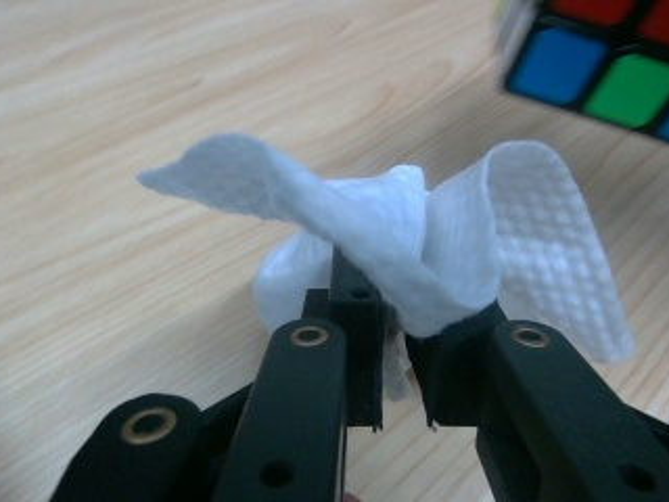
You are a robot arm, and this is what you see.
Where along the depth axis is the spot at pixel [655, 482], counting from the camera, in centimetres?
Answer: around 4.4 cm
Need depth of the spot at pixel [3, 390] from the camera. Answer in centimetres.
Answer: around 13.6 cm
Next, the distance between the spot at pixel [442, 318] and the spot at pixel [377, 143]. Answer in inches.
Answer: around 5.5 in
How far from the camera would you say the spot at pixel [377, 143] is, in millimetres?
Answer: around 205 mm
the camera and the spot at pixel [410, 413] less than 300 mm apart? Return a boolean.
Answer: true
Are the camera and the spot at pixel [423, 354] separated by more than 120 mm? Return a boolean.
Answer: false
